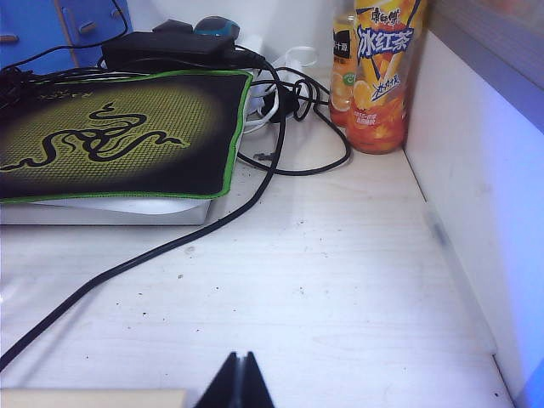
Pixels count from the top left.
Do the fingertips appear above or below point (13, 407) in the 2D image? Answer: above
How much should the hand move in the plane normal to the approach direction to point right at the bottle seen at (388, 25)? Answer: right: 10.4 centimeters / up: 3.4 centimeters
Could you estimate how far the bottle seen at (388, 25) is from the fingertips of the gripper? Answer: 34.7 centimeters
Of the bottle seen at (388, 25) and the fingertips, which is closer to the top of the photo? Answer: the bottle seen at (388, 25)
